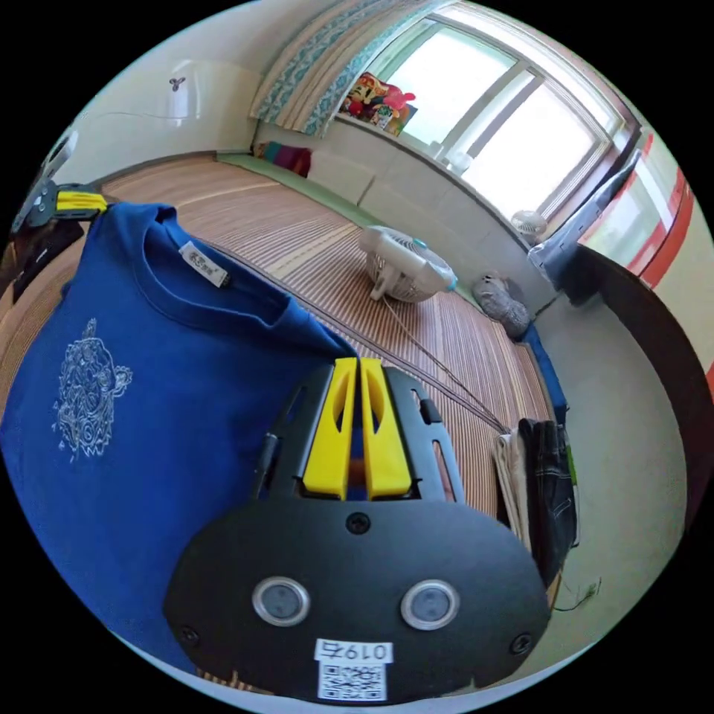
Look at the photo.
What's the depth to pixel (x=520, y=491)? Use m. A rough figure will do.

0.41

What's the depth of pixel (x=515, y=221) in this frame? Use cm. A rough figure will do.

134

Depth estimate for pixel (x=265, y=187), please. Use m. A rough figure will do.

0.92

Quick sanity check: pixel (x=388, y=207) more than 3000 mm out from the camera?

No

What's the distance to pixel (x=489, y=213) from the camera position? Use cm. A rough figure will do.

129

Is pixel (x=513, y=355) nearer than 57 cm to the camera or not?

No

